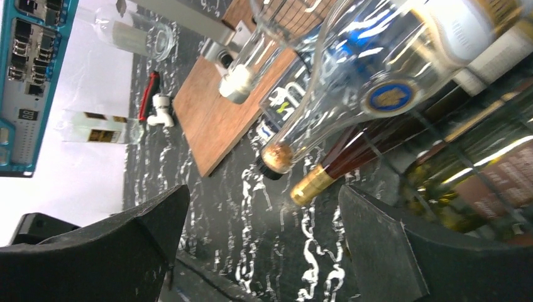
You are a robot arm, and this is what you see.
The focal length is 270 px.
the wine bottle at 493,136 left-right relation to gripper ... right
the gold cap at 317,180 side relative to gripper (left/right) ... right
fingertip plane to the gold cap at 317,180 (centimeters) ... 11
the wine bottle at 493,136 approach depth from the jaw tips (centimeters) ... 6
